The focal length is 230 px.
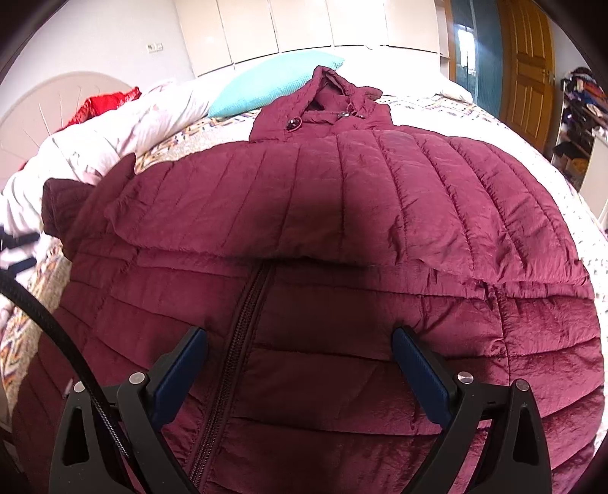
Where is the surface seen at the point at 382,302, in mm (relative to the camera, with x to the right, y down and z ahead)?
(40, 19, 108)

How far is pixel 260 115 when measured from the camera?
289mm

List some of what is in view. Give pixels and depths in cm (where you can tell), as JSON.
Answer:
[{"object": "zipper", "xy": [243, 327], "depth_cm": 11.1}, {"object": "crumpled pale pink duvet", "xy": [125, 125], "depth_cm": 47.8}, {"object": "maroon quilted jacket", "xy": [342, 213], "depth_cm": 13.8}, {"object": "headboard", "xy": [42, 103]}, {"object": "turquoise pillow", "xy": [274, 84]}, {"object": "wooden door", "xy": [528, 68]}]

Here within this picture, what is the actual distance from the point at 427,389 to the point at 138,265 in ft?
0.672

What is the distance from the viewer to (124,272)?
156mm

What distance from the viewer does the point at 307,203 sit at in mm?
148

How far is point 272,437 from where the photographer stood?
0.076m

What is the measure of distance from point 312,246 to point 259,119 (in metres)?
0.260

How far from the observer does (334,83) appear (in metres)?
0.366

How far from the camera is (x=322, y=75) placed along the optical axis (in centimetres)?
34.5

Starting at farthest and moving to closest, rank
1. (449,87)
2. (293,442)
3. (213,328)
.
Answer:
1. (449,87)
2. (213,328)
3. (293,442)

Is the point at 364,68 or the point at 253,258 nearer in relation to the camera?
the point at 253,258

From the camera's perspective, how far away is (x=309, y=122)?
10.94 inches

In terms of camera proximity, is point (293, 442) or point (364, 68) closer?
point (293, 442)

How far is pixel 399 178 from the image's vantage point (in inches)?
5.52

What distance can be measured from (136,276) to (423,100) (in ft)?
2.482

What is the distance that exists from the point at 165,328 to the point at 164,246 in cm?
7.5

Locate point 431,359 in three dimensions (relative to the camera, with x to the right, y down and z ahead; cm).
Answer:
(5.0, 3.7, 7.3)
